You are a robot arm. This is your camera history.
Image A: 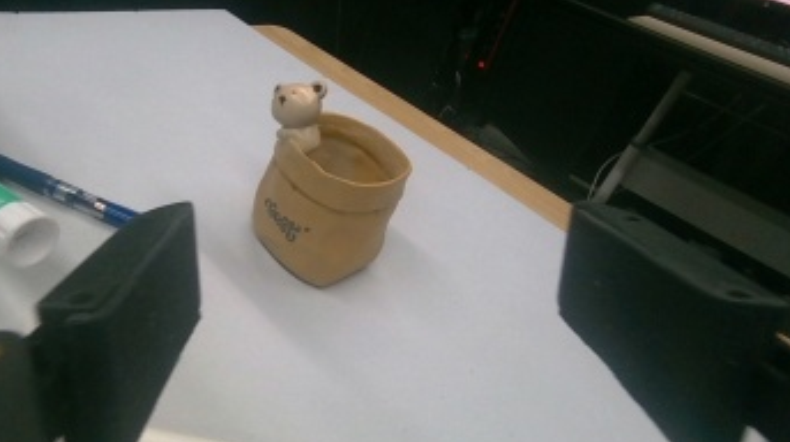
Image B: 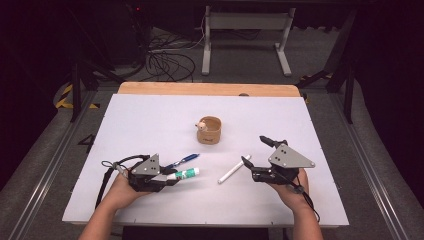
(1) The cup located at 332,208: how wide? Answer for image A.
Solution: around 79 mm
